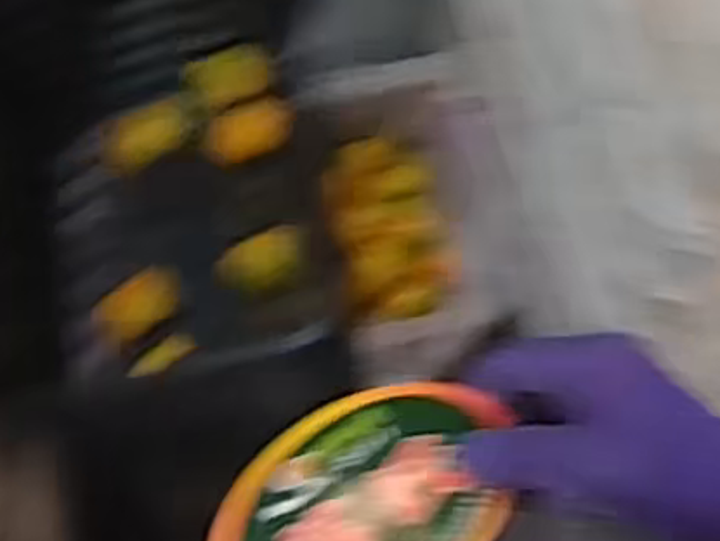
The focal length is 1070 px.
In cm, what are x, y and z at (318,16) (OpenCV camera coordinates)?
(-6.8, -42.7, 183.0)

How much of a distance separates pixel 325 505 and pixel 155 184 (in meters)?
0.825

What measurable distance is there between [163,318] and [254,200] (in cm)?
16.6

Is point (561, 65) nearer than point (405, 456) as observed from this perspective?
No

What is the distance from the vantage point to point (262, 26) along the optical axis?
5.952 feet

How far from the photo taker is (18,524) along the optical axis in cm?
126.2

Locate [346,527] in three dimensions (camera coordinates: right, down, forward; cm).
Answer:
(-0.6, 10.9, 45.2)

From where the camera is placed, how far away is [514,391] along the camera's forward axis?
17.78 inches

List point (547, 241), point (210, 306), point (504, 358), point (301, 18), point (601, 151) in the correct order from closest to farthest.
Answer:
point (504, 358) < point (601, 151) < point (547, 241) < point (210, 306) < point (301, 18)

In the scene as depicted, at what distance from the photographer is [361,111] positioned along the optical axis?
1340 millimetres

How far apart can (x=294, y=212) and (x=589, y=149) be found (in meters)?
0.579

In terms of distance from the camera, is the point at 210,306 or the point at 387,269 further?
the point at 387,269

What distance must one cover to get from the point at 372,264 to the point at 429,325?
0.438 ft

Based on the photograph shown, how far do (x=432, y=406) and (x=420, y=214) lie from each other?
0.961 meters

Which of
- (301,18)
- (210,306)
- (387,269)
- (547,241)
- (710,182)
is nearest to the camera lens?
(710,182)

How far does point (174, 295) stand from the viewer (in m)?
1.209

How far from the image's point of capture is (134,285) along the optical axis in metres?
1.235

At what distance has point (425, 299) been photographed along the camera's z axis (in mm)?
1305

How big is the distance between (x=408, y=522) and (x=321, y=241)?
87.9cm

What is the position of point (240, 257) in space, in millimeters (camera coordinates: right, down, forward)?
(-133, -14, 1215)

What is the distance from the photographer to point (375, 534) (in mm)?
453

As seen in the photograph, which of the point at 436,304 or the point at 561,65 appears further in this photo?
the point at 436,304

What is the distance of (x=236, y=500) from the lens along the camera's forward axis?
0.452 m
